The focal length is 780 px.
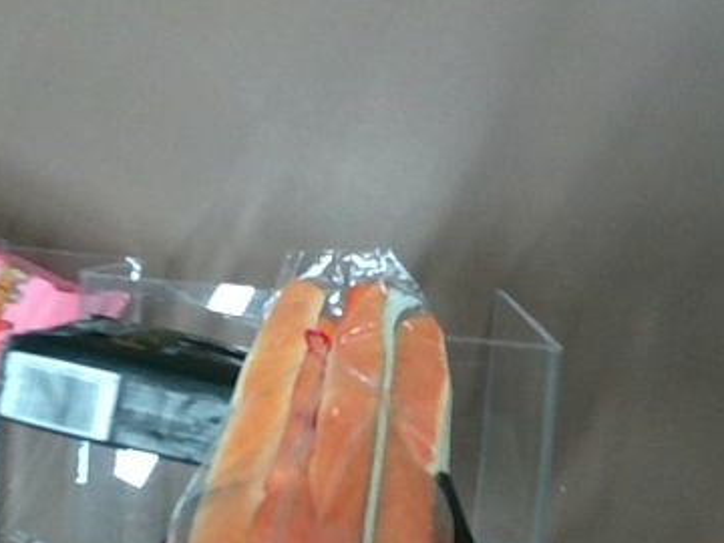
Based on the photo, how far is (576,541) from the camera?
356mm

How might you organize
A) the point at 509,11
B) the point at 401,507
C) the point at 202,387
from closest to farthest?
1. the point at 401,507
2. the point at 202,387
3. the point at 509,11

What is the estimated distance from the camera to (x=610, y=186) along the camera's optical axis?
1.123ft

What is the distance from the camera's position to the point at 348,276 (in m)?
0.355

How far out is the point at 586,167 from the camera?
0.343m

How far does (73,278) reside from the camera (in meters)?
0.366

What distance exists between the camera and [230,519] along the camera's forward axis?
11.5 centimetres

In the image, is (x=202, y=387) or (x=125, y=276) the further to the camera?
(x=125, y=276)

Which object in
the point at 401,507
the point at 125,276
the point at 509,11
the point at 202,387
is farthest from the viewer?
the point at 125,276

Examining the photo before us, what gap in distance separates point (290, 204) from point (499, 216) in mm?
96

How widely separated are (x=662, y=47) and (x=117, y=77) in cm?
24.9

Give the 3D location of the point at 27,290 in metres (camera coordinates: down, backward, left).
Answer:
(0.007, -0.305, 0.130)

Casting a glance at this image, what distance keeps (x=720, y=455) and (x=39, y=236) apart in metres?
0.331

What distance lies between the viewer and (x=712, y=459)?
34.7cm

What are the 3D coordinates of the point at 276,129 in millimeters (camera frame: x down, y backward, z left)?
(-65, -356, 39)

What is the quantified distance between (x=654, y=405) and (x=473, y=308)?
0.092 meters

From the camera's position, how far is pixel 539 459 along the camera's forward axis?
35.3cm

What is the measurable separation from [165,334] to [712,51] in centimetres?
26.0

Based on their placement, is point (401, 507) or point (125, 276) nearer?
point (401, 507)

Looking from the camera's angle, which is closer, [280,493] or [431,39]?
[280,493]

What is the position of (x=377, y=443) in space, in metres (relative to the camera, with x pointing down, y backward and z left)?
(0.027, -0.125, -0.002)

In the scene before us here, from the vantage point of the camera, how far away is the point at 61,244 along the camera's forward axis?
37.1 cm

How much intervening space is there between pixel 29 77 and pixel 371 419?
30.7cm
